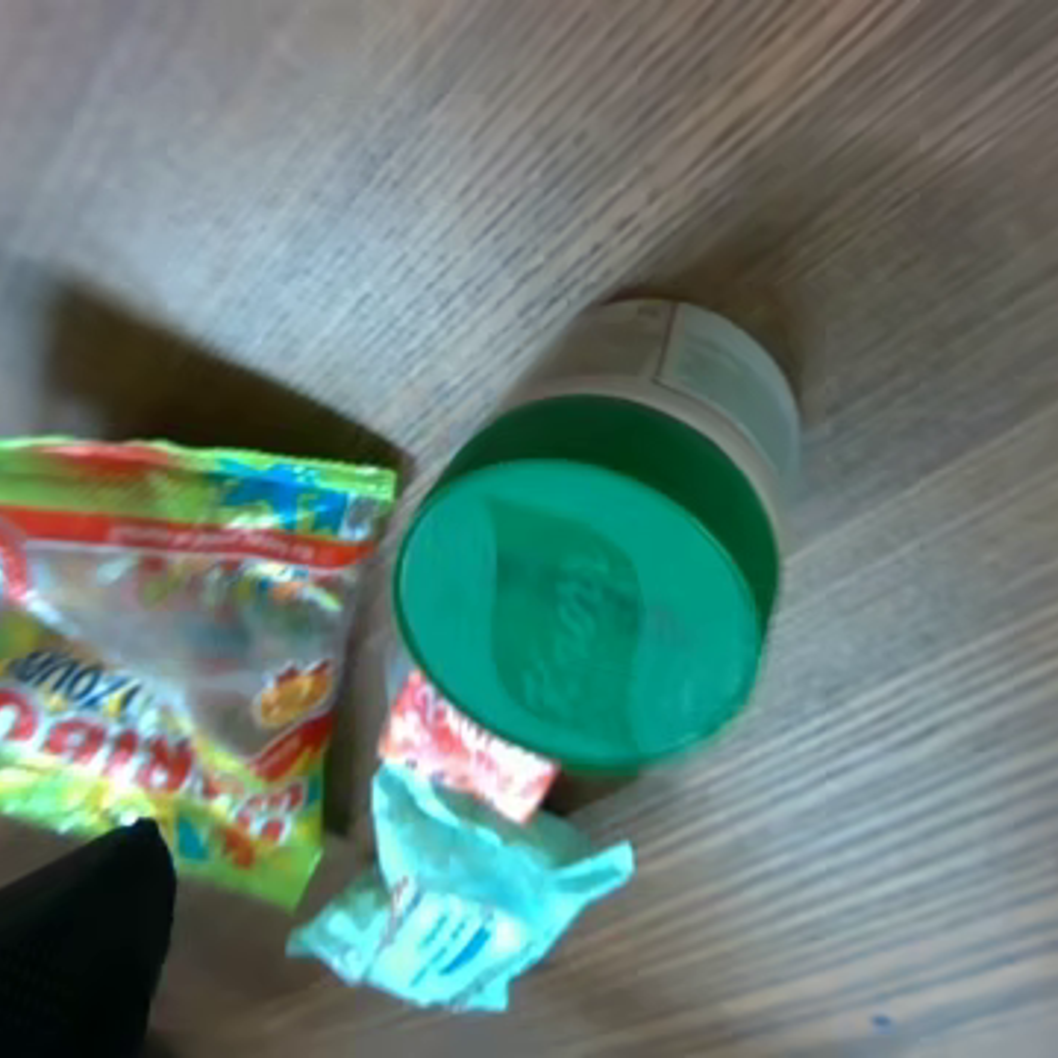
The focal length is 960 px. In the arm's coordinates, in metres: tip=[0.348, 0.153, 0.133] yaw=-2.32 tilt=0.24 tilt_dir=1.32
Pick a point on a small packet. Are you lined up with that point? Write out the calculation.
Small packet: pixel (33, 736)
Where the gripper would land: (725, 515)
Error right in the image ≈ -0.205 m
Error up in the image ≈ -0.123 m
Image right, in the arm's axes = (cos(yaw), sin(yaw)) = (cos(-2.32), sin(-2.32)) = (-0.681, -0.732)
Image up, in the arm's axes = (-sin(yaw), cos(yaw)) = (0.732, -0.681)
Move = error right × image right + error up × image up = -0.205 × (-0.681, -0.732) + (-0.123) × (0.732, -0.681) = (0.050, 0.234) m
Target = tip + move = (0.348, 0.153) + (0.050, 0.234) = (0.398, 0.387) m
Distance to move = √(0.050² + 0.234²) = 0.239 m
Lined up (within 0.02 m)? 0.239 ≥ 0.02, so no
